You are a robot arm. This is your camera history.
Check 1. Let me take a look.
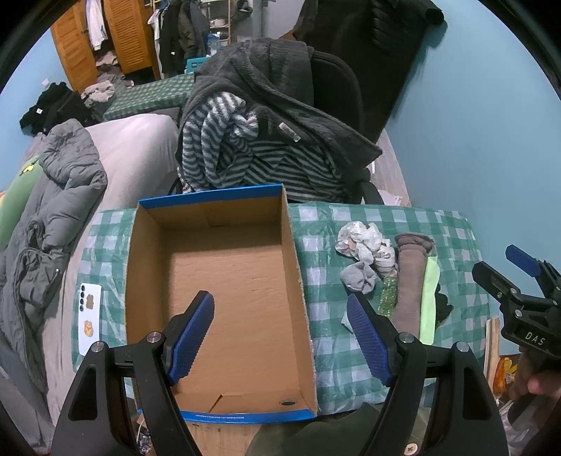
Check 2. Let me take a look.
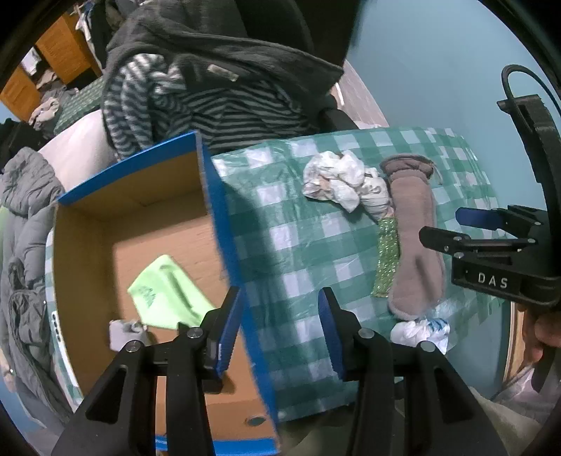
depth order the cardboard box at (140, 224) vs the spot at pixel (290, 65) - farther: spot at pixel (290, 65)
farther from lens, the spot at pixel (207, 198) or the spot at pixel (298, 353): spot at pixel (298, 353)
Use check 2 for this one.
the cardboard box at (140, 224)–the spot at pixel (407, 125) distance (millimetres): 786
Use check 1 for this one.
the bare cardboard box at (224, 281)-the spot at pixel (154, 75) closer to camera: bare cardboard box at (224, 281)
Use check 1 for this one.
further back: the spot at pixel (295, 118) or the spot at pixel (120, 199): spot at pixel (120, 199)
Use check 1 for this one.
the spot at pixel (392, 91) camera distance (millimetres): 756
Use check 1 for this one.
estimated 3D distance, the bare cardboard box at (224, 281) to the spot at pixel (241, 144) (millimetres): 324
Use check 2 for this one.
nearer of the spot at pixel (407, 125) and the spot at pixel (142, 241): spot at pixel (142, 241)
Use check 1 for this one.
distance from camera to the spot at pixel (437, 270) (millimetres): 314
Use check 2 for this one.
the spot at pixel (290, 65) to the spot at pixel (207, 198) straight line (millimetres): 337
